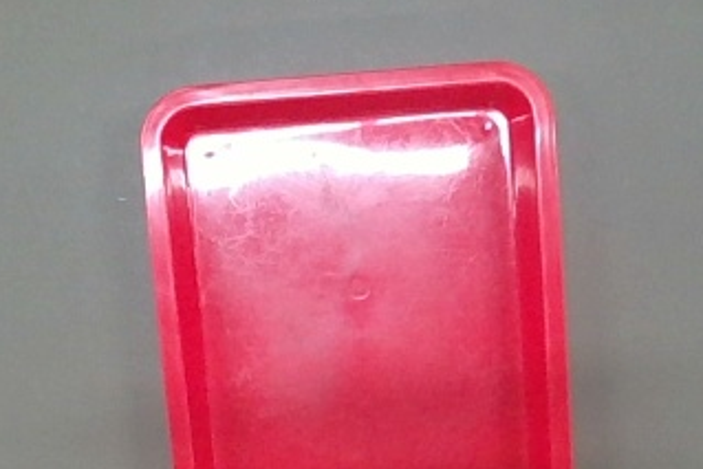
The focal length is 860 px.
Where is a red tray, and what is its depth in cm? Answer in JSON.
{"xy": [358, 227], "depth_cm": 57.4}
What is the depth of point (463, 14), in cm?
55.9
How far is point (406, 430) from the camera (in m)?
0.59
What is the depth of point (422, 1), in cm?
55.8
